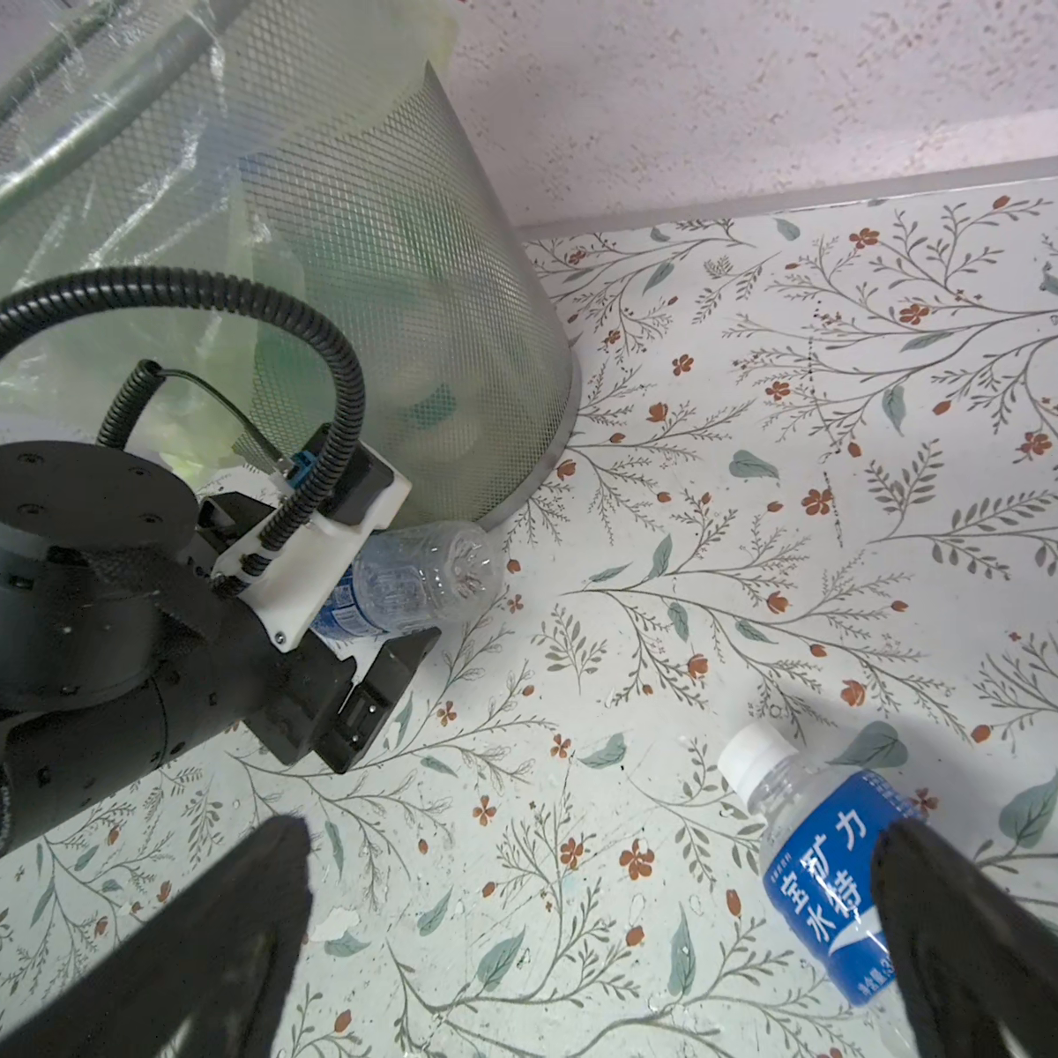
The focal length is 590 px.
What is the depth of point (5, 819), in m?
0.181
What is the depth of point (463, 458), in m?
0.379
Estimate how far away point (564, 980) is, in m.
0.283
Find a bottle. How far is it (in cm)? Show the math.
Pixel: (828, 806)
Endpoints: (782, 912), (915, 808)
Span in the image = √((915 - 782)² + (912 - 808)²) = 169 px
Physical span ≈ 6.1 cm
Distance from the camera = focal length · physical span / span in the image = 590 · 6.1 / 169 = 21.3 cm
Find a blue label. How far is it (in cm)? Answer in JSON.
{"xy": [816, 879], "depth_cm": 20.9}
